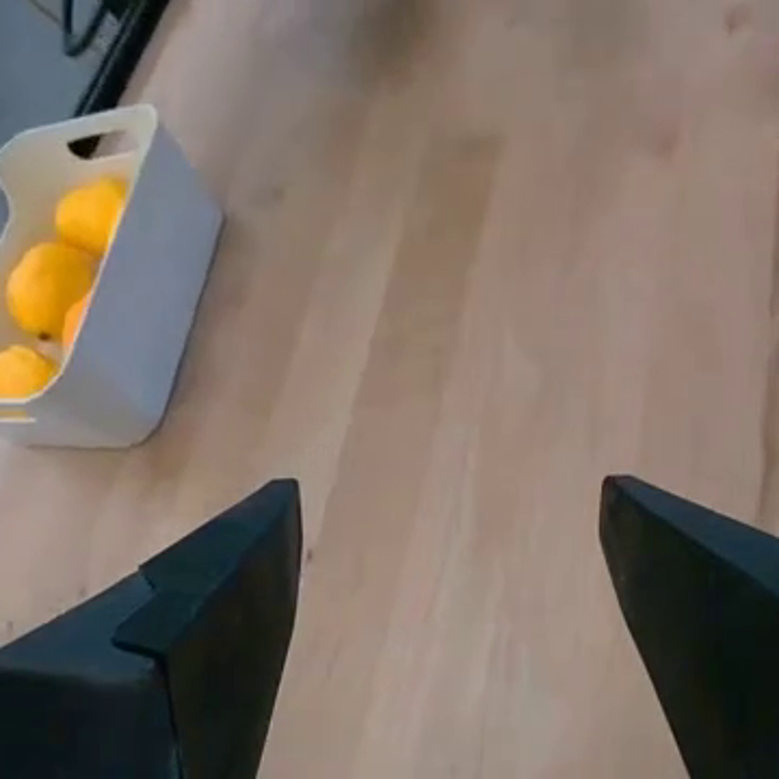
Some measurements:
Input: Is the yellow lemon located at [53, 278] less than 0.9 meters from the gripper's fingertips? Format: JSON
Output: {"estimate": true}
